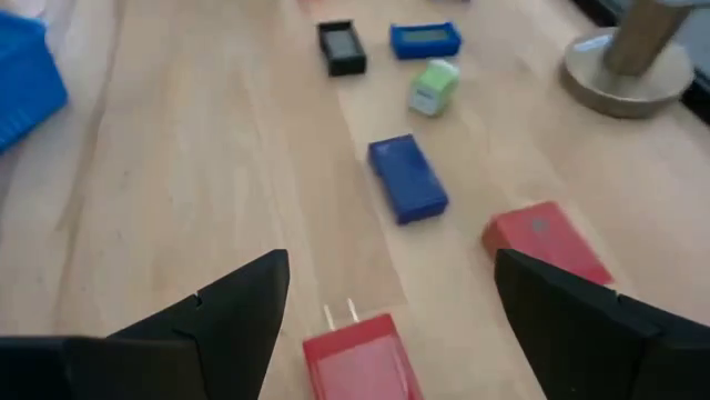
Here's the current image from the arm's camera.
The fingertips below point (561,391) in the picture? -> No.
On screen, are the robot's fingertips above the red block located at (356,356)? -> Yes.
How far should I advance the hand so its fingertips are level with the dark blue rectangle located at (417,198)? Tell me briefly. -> About 114 mm.
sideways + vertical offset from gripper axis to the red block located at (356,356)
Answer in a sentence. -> Slide 11 mm left and 67 mm down.
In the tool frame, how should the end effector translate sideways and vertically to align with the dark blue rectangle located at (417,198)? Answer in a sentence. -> The gripper should go 27 mm right and 22 mm down.
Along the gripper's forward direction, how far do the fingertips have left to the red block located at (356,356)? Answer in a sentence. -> I'd say 31 mm.
